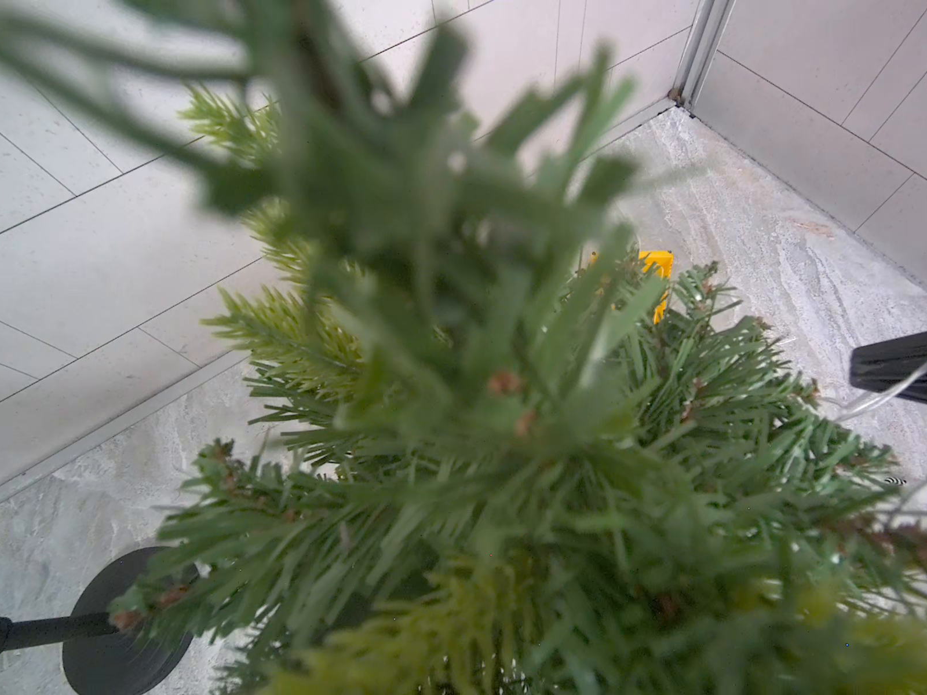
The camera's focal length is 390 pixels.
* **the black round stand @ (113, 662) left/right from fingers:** left: 32.7 cm
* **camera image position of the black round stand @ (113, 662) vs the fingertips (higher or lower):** lower
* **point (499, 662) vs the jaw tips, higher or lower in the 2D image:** lower
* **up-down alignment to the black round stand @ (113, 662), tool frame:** down: 27.2 cm
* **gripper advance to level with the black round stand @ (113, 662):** 12.4 cm
